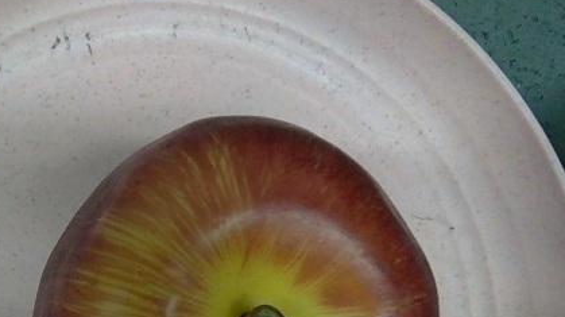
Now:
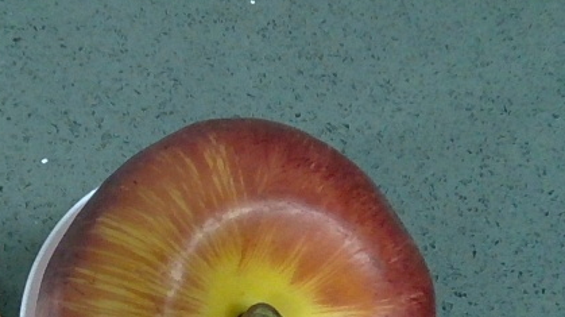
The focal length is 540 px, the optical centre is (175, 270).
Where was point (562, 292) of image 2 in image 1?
out of view
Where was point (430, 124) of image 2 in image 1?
out of view
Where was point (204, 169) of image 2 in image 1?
moved
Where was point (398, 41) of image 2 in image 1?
out of view
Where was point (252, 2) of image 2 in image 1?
out of view
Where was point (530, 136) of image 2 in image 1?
out of view
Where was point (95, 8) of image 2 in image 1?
out of view
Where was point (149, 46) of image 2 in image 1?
out of view
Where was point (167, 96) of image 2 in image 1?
out of view
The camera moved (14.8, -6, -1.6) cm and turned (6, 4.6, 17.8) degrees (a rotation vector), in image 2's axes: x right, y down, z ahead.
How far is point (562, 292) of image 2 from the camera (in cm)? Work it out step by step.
Same point in image 1: out of view, so can't triangulate
Depth by eye ≈ 25.2 cm
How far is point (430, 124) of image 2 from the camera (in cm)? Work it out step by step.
Same point in image 1: out of view, so can't triangulate
Depth by eye ≈ 27.6 cm
